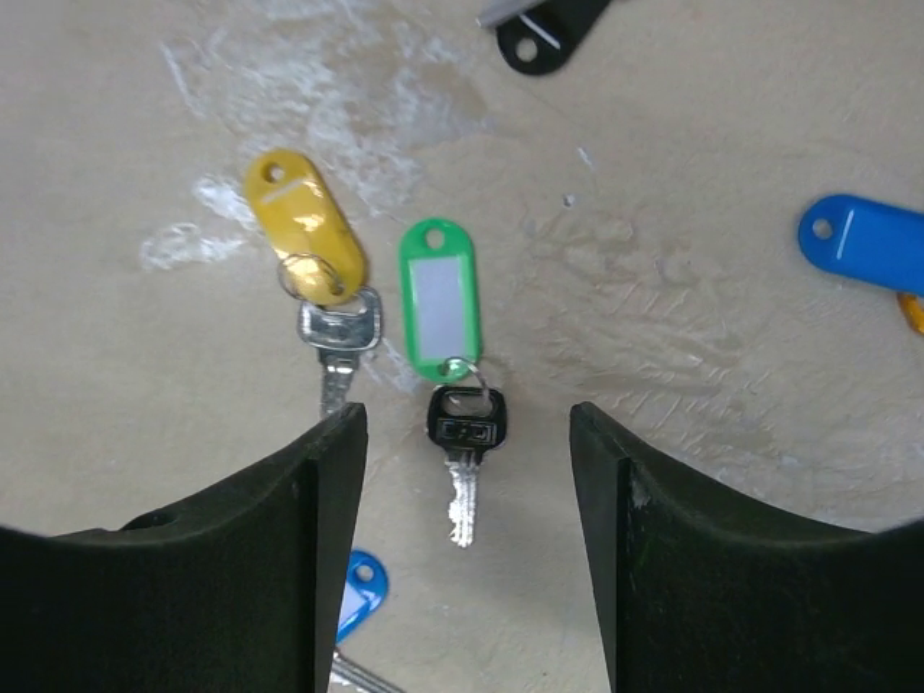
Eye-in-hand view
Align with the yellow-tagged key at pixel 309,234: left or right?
Confirmed: left.

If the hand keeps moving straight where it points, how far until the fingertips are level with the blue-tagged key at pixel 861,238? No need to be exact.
4 cm ahead.

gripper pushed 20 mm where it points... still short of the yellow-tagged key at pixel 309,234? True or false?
true

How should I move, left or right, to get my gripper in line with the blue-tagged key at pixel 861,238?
Easy: right.

